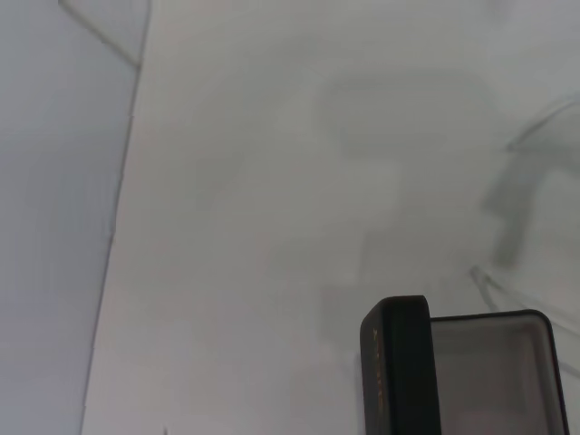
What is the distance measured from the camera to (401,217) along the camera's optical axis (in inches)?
12.88

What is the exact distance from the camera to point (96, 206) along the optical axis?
0.400 m

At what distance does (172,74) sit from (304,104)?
0.413 feet

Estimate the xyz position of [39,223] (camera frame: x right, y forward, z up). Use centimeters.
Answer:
(-15.4, 35.0, -0.2)

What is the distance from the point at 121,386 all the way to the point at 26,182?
14.7cm

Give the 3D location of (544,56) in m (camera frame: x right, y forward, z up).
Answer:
(0.149, 0.320, 0.094)

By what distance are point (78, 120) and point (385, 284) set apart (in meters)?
0.234

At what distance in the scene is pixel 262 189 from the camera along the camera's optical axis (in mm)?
375

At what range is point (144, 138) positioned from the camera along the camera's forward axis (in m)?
0.435

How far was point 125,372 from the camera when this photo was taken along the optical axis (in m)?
0.377

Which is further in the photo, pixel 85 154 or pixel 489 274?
pixel 85 154

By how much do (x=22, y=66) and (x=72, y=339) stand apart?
0.180 meters

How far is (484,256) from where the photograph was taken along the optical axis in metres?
0.300

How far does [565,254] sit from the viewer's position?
0.284 meters

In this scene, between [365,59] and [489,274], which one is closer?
[489,274]

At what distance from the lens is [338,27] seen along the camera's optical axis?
390mm
